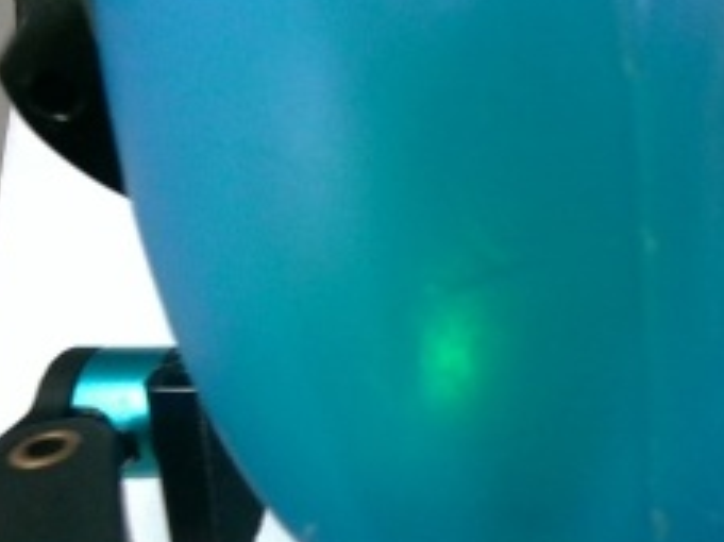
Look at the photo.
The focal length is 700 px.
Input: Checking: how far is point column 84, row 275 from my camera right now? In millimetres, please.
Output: 275 millimetres or so.
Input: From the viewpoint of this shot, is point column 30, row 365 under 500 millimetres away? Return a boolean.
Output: True
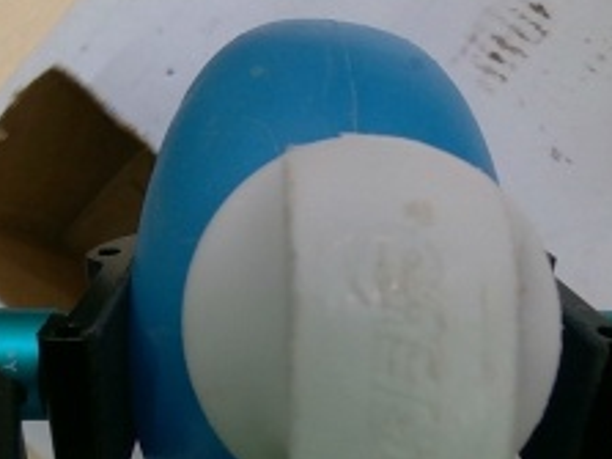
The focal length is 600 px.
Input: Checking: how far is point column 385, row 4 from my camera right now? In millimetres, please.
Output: 441 millimetres or so.
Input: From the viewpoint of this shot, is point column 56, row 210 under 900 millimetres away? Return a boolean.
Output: True
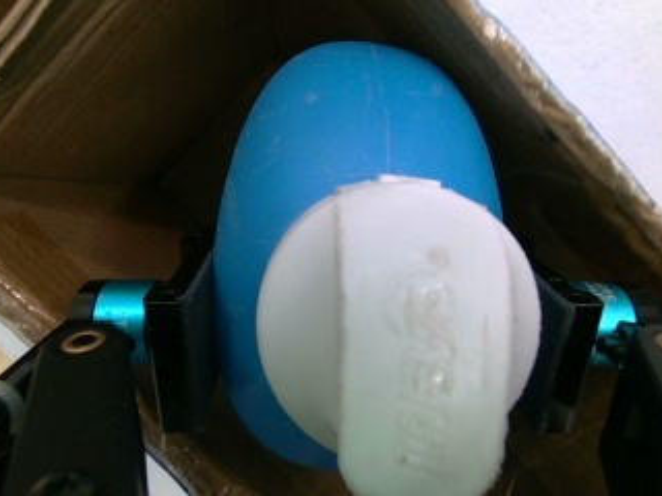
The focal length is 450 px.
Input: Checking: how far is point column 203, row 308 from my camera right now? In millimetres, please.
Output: 84 millimetres or so.
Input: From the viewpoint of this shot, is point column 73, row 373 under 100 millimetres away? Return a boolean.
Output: True
